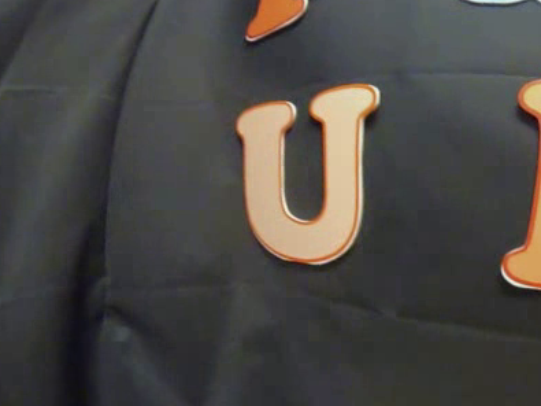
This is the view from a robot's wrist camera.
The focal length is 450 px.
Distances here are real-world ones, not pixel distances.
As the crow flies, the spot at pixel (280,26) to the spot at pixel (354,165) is 0.359 m.
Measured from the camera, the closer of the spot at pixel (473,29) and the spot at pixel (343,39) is the spot at pixel (473,29).
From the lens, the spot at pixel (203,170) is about 0.825 m away.
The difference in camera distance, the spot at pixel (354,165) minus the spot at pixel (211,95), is -0.197 m.
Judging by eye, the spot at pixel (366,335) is 0.616 m from the camera.
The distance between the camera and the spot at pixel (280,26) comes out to 0.767 m.
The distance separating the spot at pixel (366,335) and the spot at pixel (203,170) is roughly 0.450 m.
